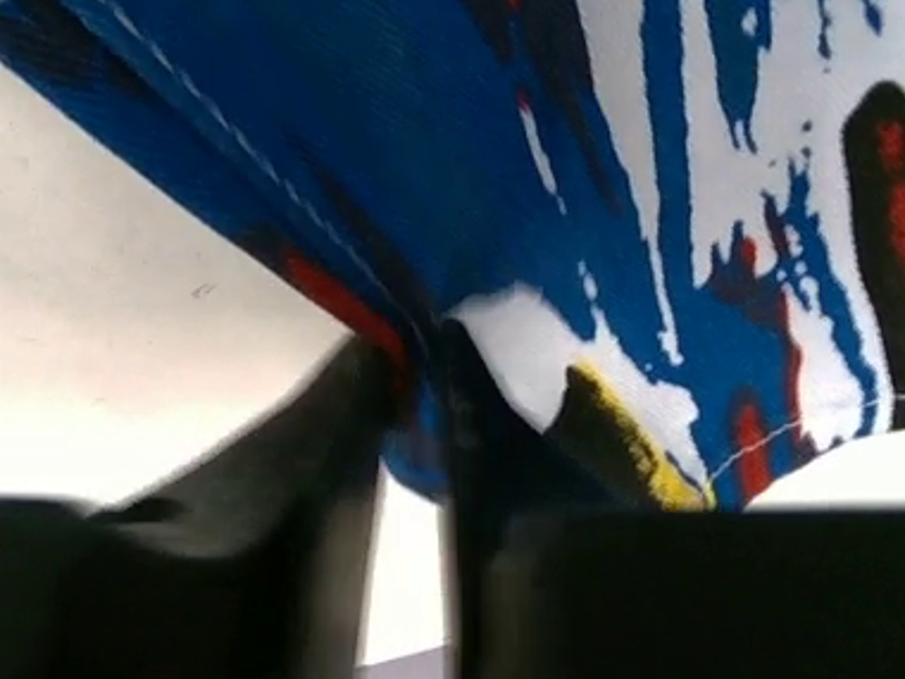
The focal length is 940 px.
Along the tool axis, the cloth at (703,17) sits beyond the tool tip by 1.4 centimeters.
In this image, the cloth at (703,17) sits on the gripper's right.
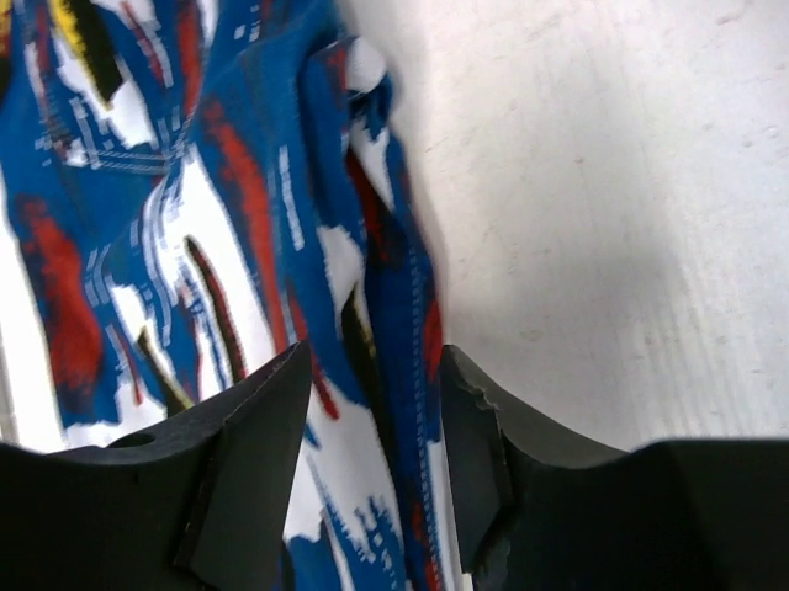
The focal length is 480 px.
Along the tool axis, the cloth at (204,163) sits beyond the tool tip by 8.7 centimeters.
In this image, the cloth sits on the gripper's left.
